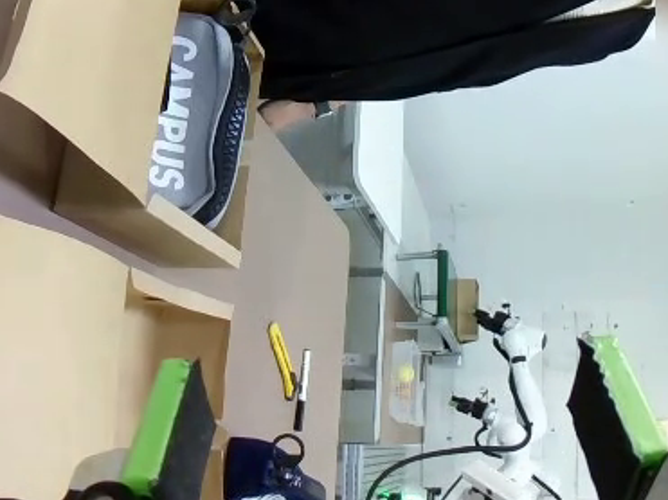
Query: The point at column 198, row 107 — depth, in cm? Leave out the unit.
Result: 57.0
Query: how far away is the point at column 218, row 317 from the point at column 175, row 272
I need it in cm. Leave out the unit.
Result: 10.8
Query: Give me the direct distance from the point at column 337, row 250 to the point at column 580, row 137. I need it in cm. Leave out the unit.
Result: 248.3
Query: Estimate the camera's range to the point at column 337, row 250. I need it in cm. Leave out the unit.
Result: 123.9
Query: Of the point at column 647, row 310 and the point at column 175, row 272, which sits deeper in the scene?
Result: point at column 647, row 310
